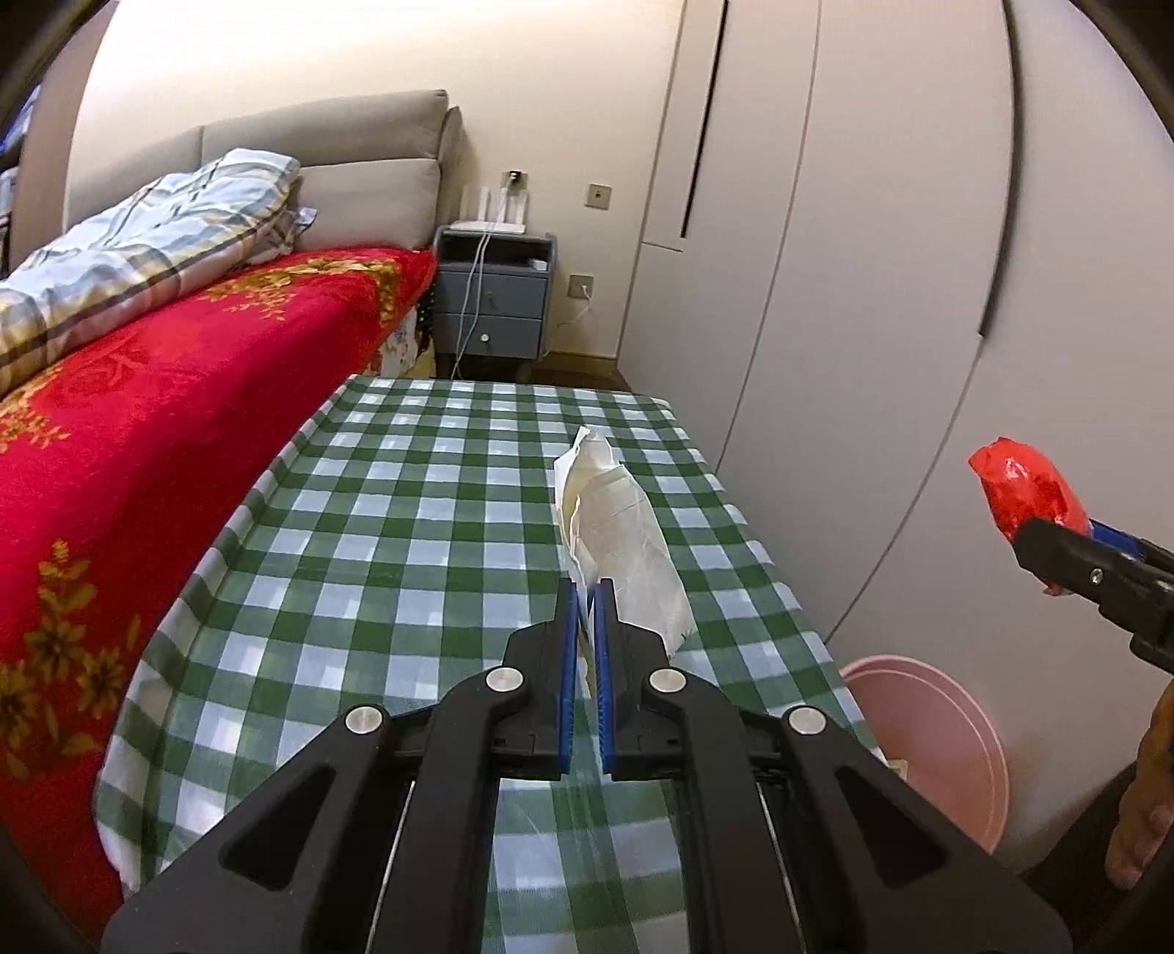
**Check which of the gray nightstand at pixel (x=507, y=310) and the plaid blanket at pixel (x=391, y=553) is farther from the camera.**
gray nightstand

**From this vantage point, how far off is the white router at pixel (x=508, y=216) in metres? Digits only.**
1.340

